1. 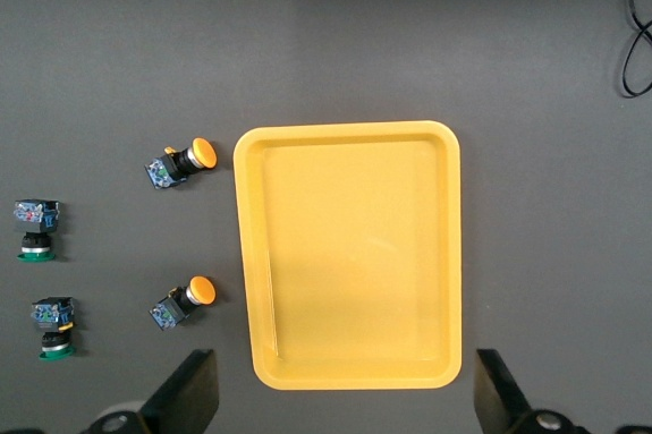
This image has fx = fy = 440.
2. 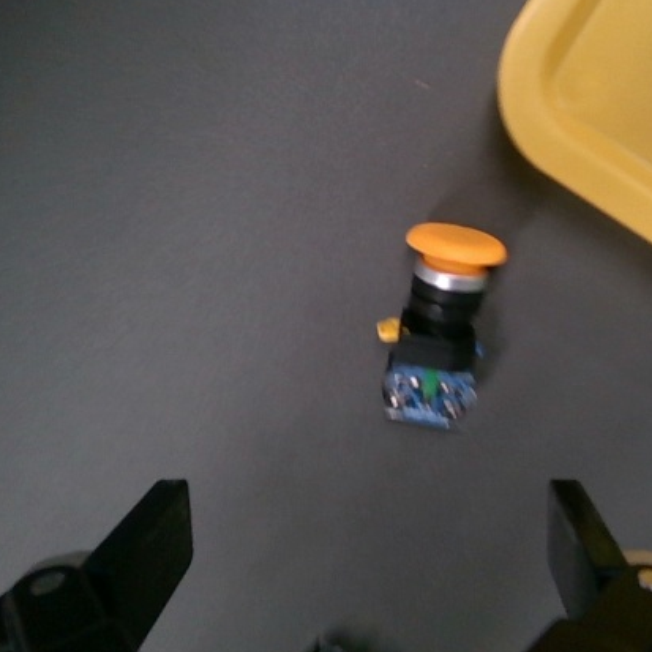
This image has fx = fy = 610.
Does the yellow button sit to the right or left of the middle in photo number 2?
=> right
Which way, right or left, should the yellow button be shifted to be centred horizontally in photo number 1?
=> right
